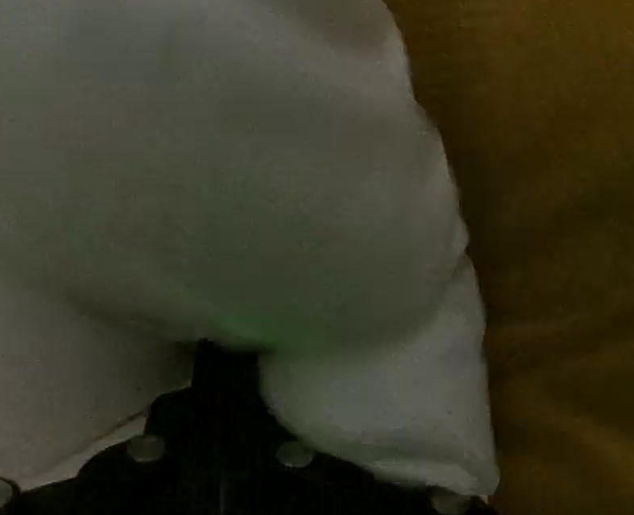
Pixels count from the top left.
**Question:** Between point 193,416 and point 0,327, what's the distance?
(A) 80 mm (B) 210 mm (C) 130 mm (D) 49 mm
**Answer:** D

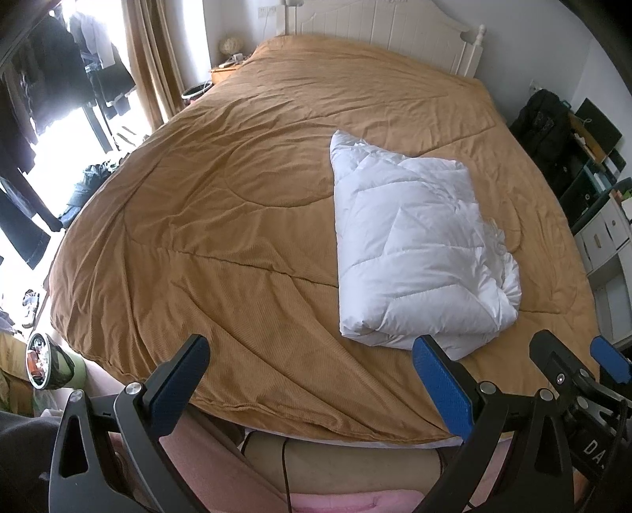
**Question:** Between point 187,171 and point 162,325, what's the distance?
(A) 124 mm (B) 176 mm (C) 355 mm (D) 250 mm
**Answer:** C

